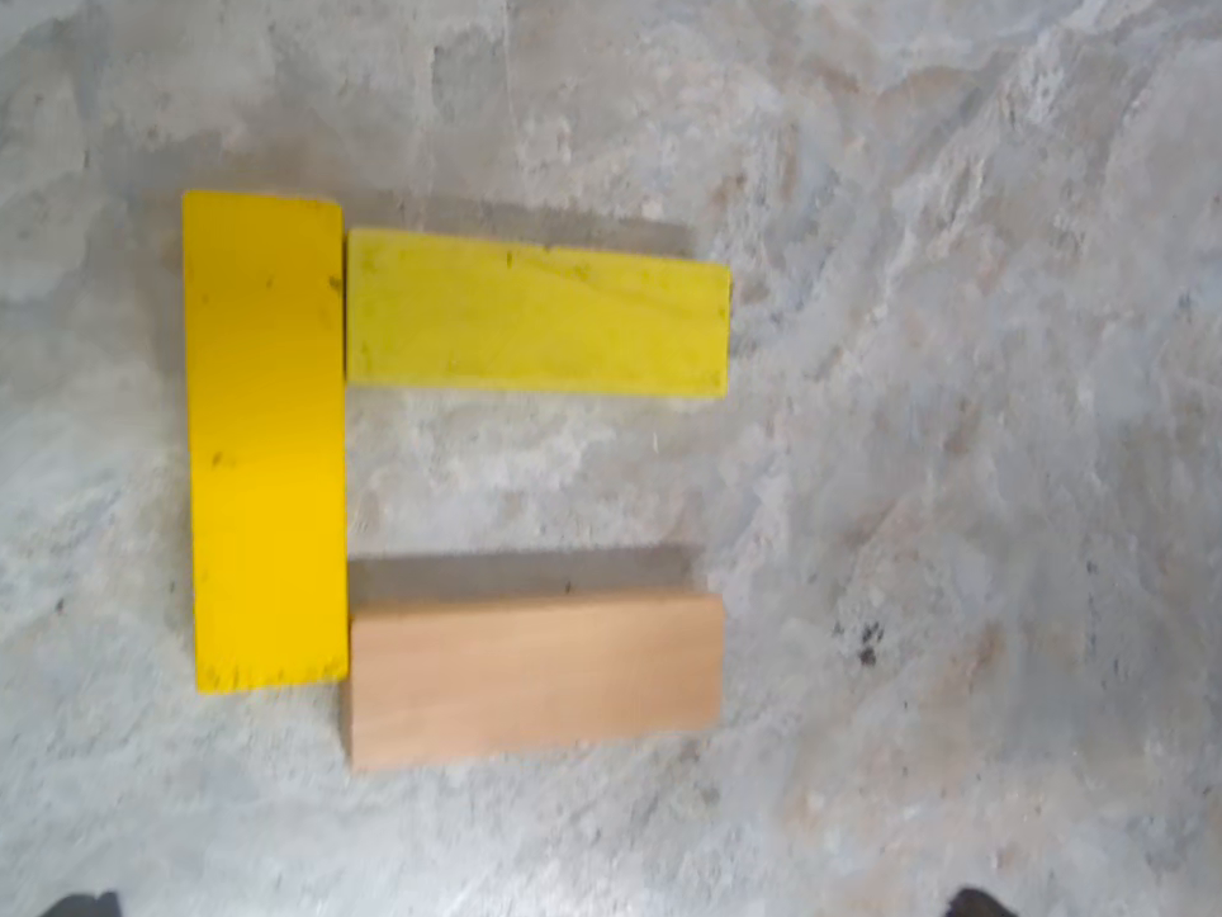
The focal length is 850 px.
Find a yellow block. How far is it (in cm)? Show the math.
Pixel: (472, 313)
Opposite edges: (349, 306), (729, 320)
Size in the image = √((729 - 349)² + (320 - 306)²) = 380 px
True size ≈ 8.5 cm
Depth = focal length × true size / size in the image = 850 × 8.5 / 380 = 19.0 cm
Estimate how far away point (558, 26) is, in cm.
18.7
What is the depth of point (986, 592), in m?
0.24
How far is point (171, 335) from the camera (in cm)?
16.4
